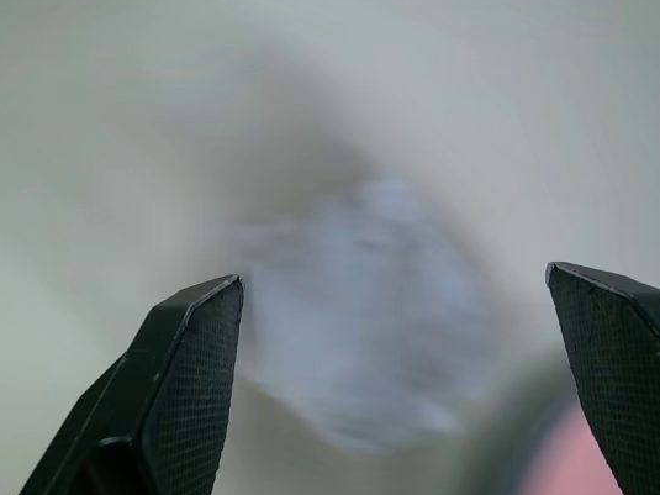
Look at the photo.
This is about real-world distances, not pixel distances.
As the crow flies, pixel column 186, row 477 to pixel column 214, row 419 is 0.013 meters.
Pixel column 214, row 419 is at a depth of 0.080 meters.
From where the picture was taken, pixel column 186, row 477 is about 0.068 meters away.
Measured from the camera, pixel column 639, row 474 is 0.068 meters away.
